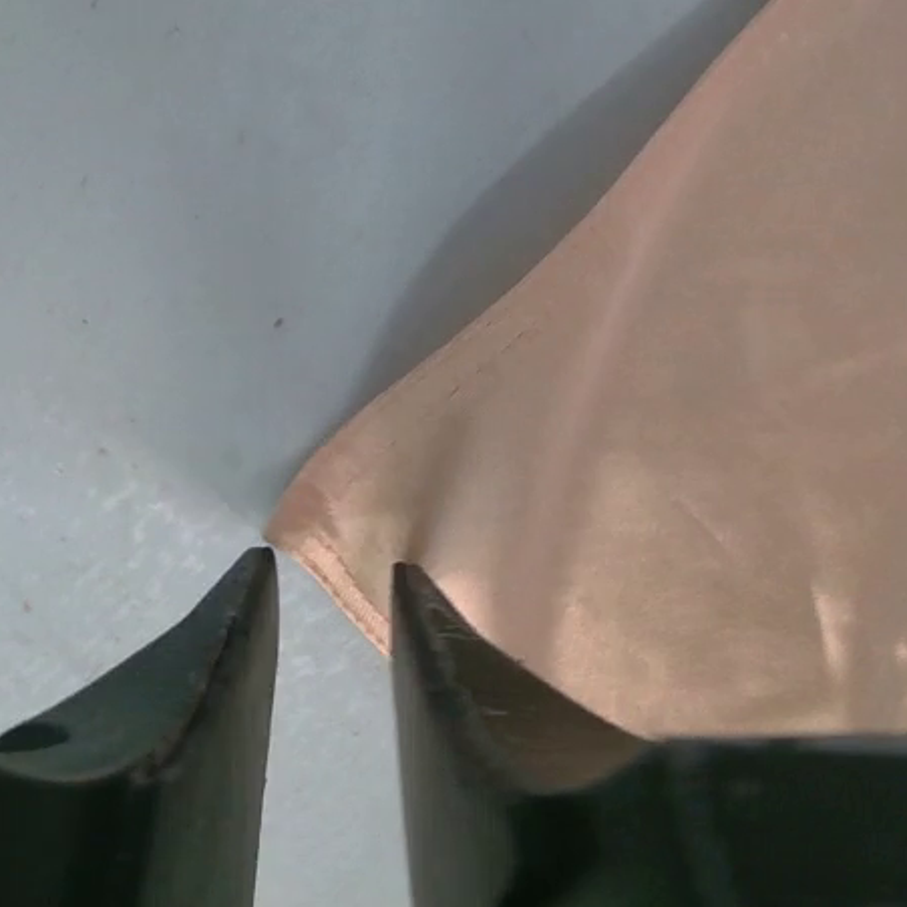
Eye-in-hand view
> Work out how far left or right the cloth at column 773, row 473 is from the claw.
Right 8.5 cm.
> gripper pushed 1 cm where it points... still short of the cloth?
Yes.
